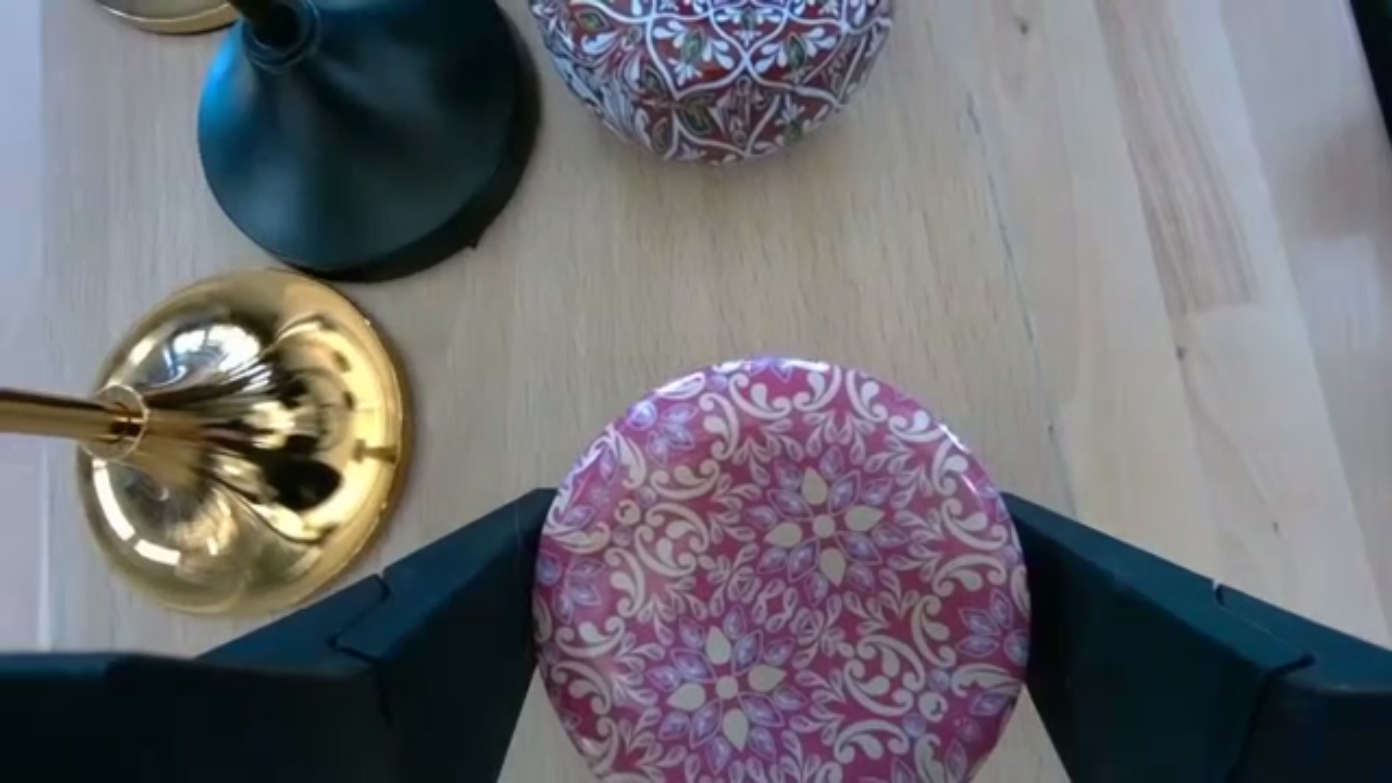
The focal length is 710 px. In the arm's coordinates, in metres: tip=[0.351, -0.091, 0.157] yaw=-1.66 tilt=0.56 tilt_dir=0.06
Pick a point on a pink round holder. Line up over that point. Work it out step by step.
Pink round holder: pixel (781, 570)
Spot straight below the gripper: (767, 521)
Offset right in the picture ≈ 0.002 m
Offset up in the picture ≈ -0.007 m
Picture right, in the arm's axes = (cos(yaw), sin(yaw)) = (cos(-1.66), sin(-1.66)) = (-0.089, -0.996)
Picture up, in the arm's axes = (-sin(yaw), cos(yaw)) = (0.996, -0.089)
Move = offset right · picture right + offset up · picture up = 0.002 · (-0.089, -0.996) + (-0.007) · (0.996, -0.089) = (-0.007, -0.001) m
Goal = tip + move = (0.351, -0.091) + (-0.007, -0.001) = (0.344, -0.092) m
Distance to move = √((-0.007)² + (-0.001)²) = 0.007 m
Lined up before the move (within 0.02 m)? 0.007 < 0.02, so yes
